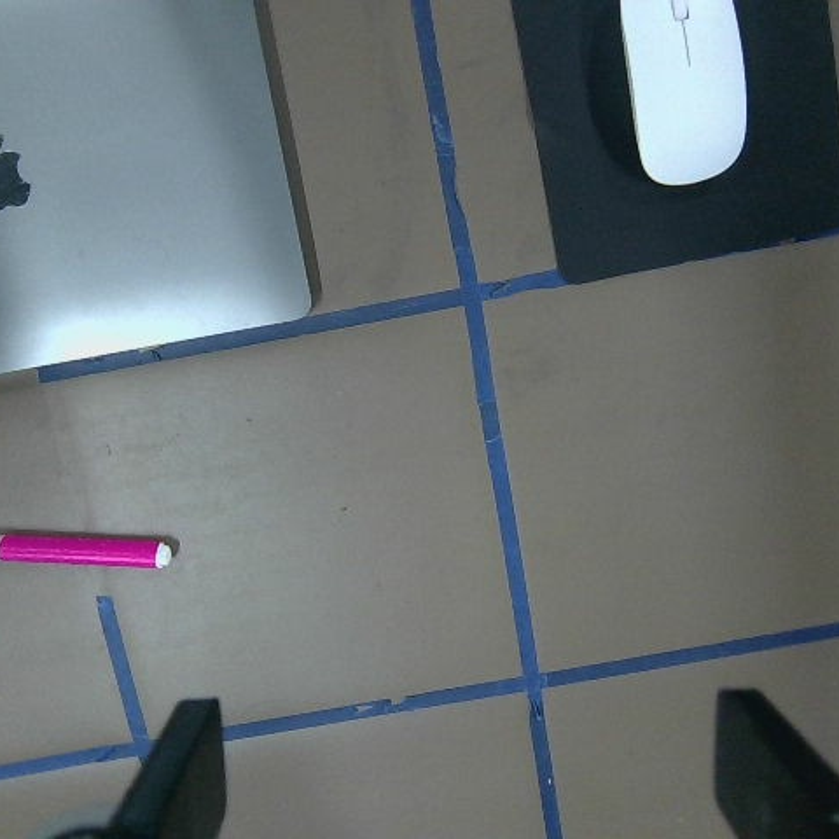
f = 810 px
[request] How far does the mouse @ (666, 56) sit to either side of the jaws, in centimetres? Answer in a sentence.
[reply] The lateral shift required before the jaws line up with the mouse @ (666, 56) is 12.2 centimetres right.
